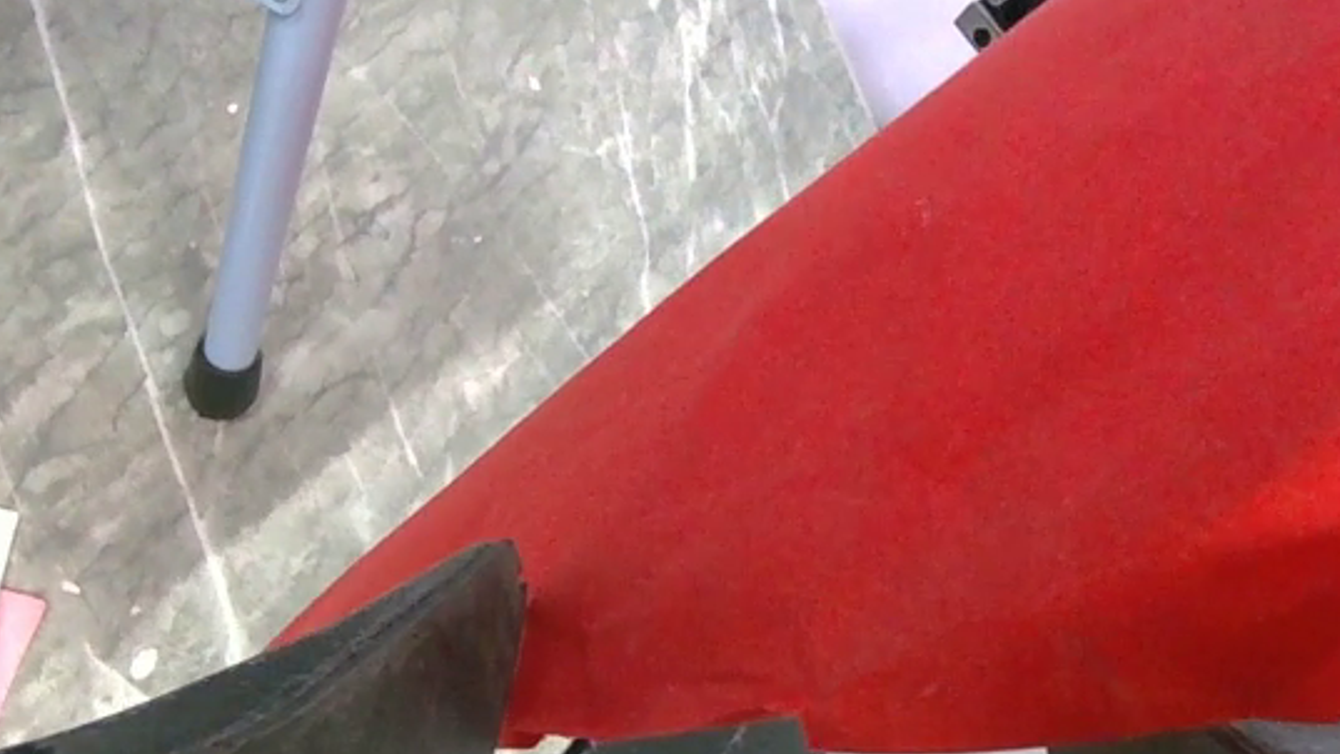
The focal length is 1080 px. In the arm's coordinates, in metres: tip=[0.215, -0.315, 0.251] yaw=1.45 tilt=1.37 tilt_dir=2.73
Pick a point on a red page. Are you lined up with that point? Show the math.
Red page: at (1109, 443)
Going straight down, the gripper lands at: (50, 669)
Error right in the picture ≈ -0.025 m (measured parallel to the ground, though from here the point appears right of the landing spot)
Error up in the picture ≈ 0.001 m
Picture right, in the arm's axes = (cos(yaw), sin(yaw)) = (cos(1.45), sin(1.45)) = (0.121, 0.993)
Picture up, in the arm's axes = (-sin(yaw), cos(yaw)) = (-0.993, 0.121)
Move = error right · picture right + error up · picture up = -0.025 · (0.121, 0.993) + 0.001 · (-0.993, 0.121) = (-0.004, -0.025) m
New position = tip + move = (0.215, -0.315) + (-0.004, -0.025) = (0.211, -0.340) m
Length of the move = √((-0.004)² + (-0.025)²) = 0.025 m
Lined up (within 0.02 m)? 0.025 ≥ 0.02, so no
